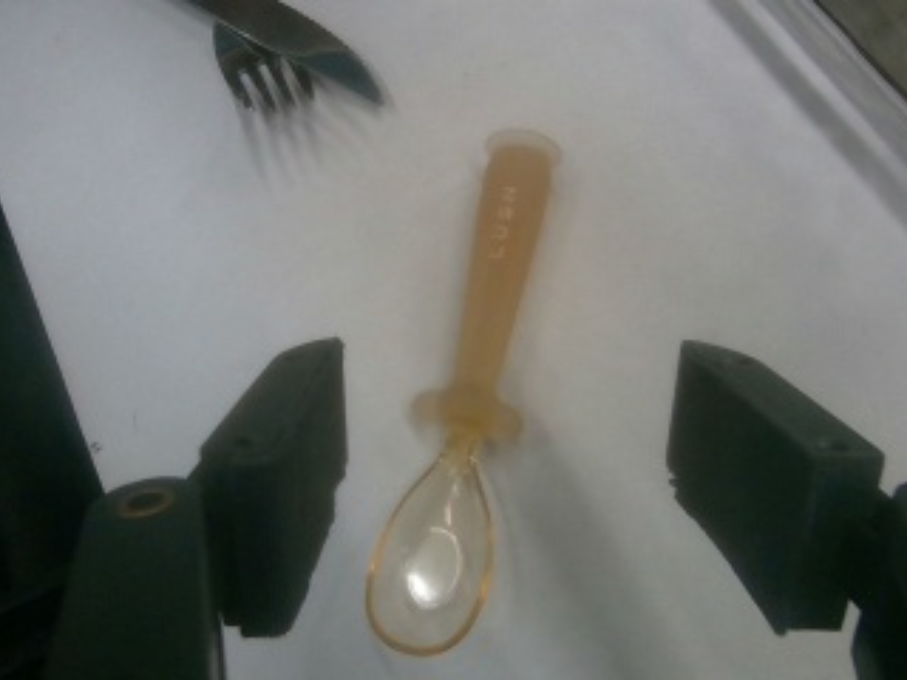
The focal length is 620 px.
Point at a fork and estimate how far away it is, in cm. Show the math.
Pixel: (256, 66)
Opposite edges: (242, 101), (269, 51)
Apparent size = √((269 − 242)² + (101 − 51)²) = 57 px
True size ≈ 1.8 cm
Distance = focal length × true size ÷ apparent size = 620 × 1.8 ÷ 57 = 19.6 cm
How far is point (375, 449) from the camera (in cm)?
15.8
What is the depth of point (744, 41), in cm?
18.6
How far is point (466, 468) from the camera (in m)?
0.151
